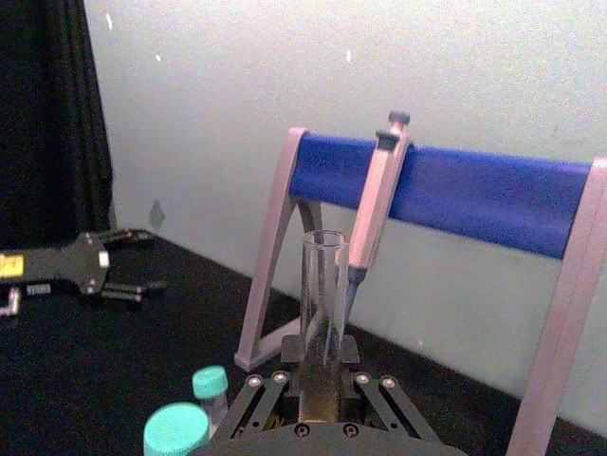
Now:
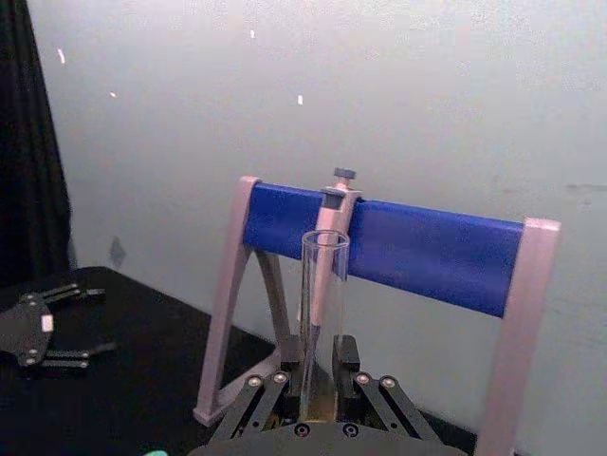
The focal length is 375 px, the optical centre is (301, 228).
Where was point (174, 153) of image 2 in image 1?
[216, 115]
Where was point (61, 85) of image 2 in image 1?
[107, 51]
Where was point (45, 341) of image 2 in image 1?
[102, 274]
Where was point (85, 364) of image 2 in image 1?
[139, 298]
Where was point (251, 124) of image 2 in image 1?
[297, 83]
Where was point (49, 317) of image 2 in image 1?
[106, 254]
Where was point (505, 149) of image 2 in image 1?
[564, 101]
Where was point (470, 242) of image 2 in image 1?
[527, 185]
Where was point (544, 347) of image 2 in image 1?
[593, 307]
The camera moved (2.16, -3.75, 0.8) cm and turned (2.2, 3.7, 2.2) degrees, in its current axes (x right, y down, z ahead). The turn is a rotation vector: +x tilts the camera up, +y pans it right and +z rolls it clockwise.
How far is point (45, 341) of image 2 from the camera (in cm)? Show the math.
Same point in image 1: (102, 274)
Lens distortion: small
Without the rotation = (102, 274) rotated by (-2.2, -3.7, -2.2) degrees = (71, 299)
Disparity in y = 299 - 341 = -42 px
Pixels from centre = 299 - 228 = 71 px
Depth = (focal length × move down - pixels from centre × move ahead) / disparity = (375 × (-3.75) - 71 × 0.8) / (-42) = (-1406.25 - 56.8) / (-42) = -1463.05 / (-42) = 34.8 cm
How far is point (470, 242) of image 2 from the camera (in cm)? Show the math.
Same point in image 1: (527, 185)
Lens distortion: small
Without the rotation = (527, 185) rotated by (-2.2, -3.7, -2.2) degrees = (493, 193)
Disparity in y = 193 - 242 = -49 px
Pixels from centre = 193 - 228 = -35 px
Depth = (focal length × move down - pixels from centre × move ahead) / disparity = (375 × (-3.75) - (-35) × 0.8) / (-49) = (-1406.25 - (-28)) / (-49) = -1378.25 / (-49) = 28.1 cm
